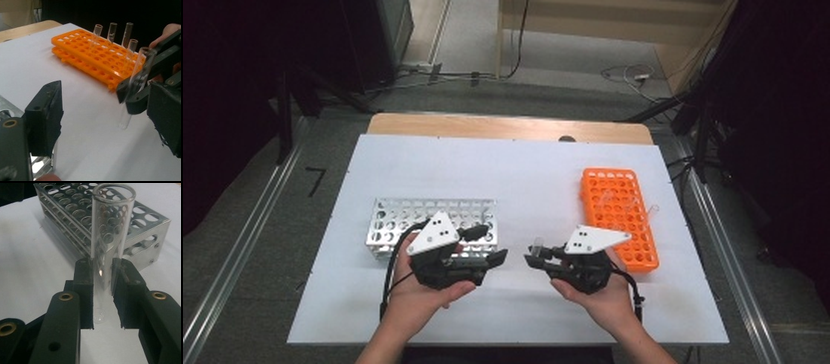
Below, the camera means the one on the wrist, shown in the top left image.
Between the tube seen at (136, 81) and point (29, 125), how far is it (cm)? 11.4 centimeters.
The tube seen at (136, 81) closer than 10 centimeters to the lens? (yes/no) No.
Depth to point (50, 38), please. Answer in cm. 50.1 centimeters.
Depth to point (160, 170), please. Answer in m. 0.245 meters.
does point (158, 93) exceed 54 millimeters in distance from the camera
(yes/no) Yes.
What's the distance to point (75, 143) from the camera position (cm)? 25.3 centimeters.
